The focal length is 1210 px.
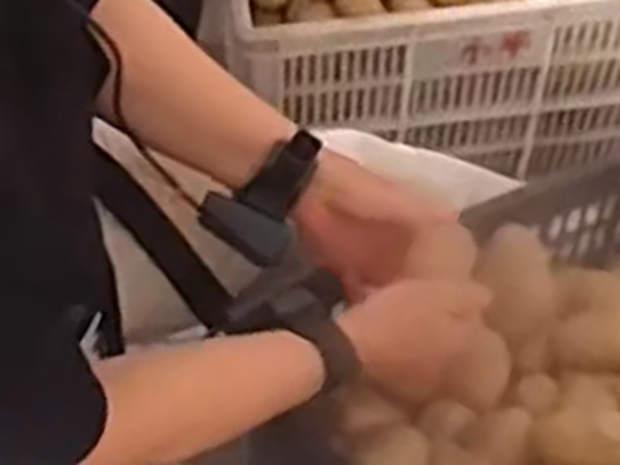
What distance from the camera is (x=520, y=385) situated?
93.4 cm

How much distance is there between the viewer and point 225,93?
87.6 centimetres

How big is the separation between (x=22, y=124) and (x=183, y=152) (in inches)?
6.95

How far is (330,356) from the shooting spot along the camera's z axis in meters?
0.815

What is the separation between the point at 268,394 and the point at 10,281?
177 mm

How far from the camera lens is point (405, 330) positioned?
33.62 inches

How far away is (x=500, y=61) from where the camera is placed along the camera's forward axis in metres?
1.250

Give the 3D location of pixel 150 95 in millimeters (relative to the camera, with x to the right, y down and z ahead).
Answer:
(-114, -96, 860)

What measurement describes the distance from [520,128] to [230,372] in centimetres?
65.8

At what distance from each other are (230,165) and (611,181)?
1.086 feet

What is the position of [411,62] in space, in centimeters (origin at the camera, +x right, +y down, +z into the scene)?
(9.7, -16.5, 123.4)

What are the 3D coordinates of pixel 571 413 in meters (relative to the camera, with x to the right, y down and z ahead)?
(0.184, 0.130, 0.881)

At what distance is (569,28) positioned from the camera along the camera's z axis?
1.238 meters

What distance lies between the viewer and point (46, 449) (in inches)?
30.85

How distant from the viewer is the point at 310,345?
0.794m

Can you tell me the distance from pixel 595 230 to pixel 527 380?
0.197 meters

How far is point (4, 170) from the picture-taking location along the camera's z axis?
0.700m
